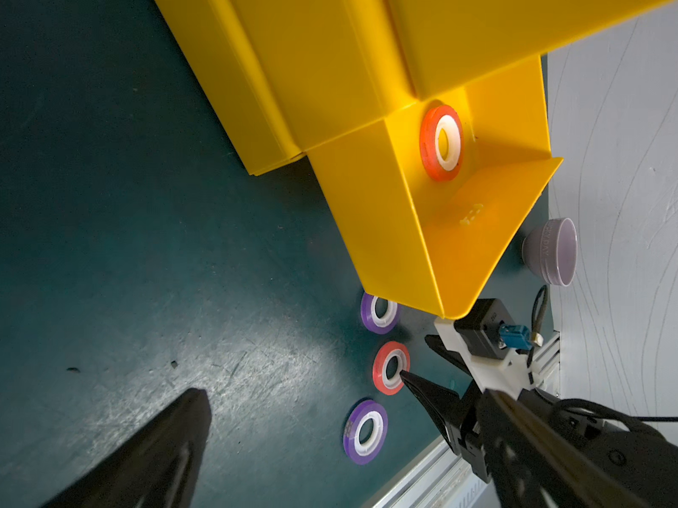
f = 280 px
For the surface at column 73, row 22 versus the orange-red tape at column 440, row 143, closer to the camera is the surface at column 73, row 22.
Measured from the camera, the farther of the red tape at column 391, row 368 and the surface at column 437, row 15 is the red tape at column 391, row 368.
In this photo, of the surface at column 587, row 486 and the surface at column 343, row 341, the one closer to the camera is the surface at column 587, row 486.
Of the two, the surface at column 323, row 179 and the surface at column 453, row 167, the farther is the surface at column 453, row 167.
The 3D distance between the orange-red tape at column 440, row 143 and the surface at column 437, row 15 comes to 17.8cm.
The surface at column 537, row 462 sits 6.9cm from the camera.
